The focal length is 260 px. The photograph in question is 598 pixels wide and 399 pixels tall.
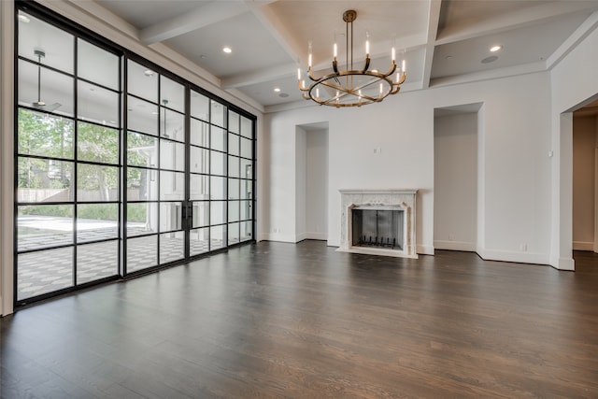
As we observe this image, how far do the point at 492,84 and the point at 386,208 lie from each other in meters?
3.16

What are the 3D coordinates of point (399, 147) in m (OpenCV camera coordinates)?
(2.26, -1.17, 5.85)

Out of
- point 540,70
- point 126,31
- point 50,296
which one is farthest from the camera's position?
point 540,70

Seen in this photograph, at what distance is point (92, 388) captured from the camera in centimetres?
168

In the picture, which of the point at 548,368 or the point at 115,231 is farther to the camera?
the point at 115,231

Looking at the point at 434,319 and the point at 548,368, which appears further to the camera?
the point at 434,319

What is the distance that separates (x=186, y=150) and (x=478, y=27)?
16.4ft

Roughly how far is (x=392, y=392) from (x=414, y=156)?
16.5 feet

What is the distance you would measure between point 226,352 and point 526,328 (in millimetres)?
2741

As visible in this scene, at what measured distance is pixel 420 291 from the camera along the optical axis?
3.43 m

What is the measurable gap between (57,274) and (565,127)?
816cm

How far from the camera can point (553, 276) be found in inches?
161

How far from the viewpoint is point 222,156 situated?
6.02 metres

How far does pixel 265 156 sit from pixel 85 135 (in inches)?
171

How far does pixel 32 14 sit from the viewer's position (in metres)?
2.91

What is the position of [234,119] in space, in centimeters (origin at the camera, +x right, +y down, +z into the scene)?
(-159, -197, 638)

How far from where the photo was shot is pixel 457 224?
19.7 ft

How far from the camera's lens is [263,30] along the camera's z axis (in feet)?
12.7

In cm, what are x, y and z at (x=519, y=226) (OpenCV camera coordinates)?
(422, 52, 498)

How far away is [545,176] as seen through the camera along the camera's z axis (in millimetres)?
4793

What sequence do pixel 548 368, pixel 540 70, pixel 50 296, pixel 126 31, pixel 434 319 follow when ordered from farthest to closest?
pixel 540 70
pixel 126 31
pixel 50 296
pixel 434 319
pixel 548 368

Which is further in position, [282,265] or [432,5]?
[282,265]

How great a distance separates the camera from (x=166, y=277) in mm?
4012
